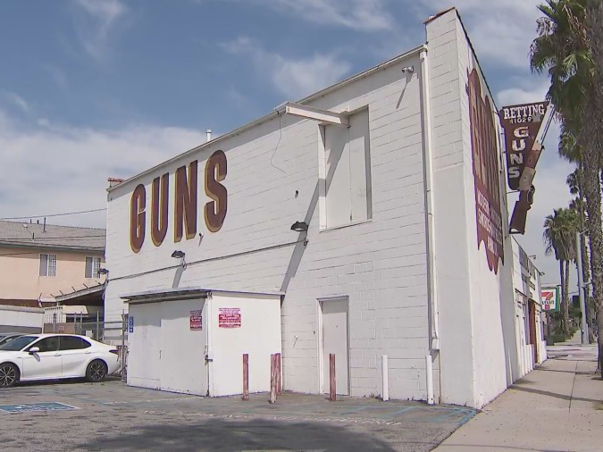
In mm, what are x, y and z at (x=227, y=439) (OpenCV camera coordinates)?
(-1083, 3127, 9779)

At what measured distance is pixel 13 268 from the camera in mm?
39550

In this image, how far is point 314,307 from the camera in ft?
54.7

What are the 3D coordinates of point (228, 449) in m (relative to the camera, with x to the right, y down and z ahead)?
(-0.97, 2.99, 8.90)

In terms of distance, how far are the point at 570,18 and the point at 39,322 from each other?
2503cm

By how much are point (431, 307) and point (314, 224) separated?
4.29 m

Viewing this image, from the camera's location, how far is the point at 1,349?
19.7m

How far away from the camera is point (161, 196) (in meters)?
23.7

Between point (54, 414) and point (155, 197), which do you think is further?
point (155, 197)

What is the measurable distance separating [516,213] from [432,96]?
235 inches

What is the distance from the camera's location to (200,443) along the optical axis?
9416mm

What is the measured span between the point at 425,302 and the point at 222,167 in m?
8.92

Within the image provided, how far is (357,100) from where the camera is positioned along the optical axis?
643 inches

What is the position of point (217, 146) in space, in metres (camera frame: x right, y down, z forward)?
(-2.62, -2.48, 20.90)

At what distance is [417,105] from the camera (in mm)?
14813

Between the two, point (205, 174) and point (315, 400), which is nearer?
point (315, 400)

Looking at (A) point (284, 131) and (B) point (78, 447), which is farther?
(A) point (284, 131)

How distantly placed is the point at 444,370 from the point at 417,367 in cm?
68

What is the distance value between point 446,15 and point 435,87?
1638 mm

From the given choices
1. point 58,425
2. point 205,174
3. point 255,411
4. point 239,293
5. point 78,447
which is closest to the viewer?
point 78,447

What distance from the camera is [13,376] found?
19213 mm

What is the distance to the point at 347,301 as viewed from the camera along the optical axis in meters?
15.9

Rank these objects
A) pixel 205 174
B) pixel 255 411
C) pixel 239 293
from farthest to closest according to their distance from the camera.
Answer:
pixel 205 174 → pixel 239 293 → pixel 255 411
